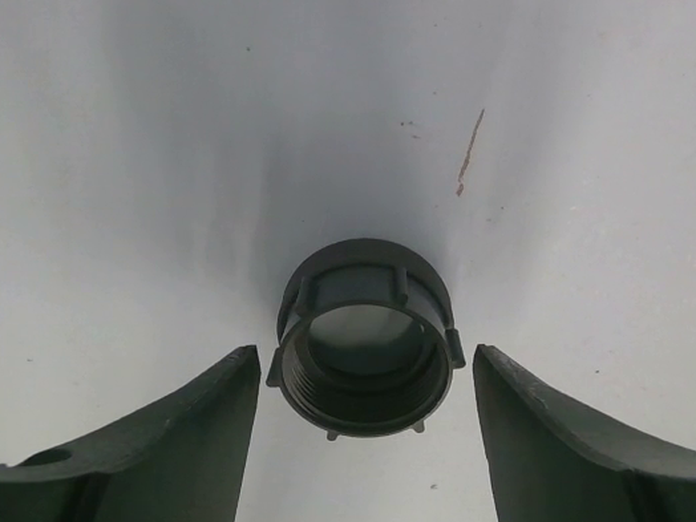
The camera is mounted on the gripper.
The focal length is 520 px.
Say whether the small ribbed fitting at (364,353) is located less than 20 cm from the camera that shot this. yep
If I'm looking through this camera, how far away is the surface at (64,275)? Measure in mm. 174 mm
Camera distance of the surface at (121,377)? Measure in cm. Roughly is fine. 19 cm
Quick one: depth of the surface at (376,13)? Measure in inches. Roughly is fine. 5 in
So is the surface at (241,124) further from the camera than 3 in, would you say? yep
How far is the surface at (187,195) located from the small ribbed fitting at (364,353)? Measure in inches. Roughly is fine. 3 in
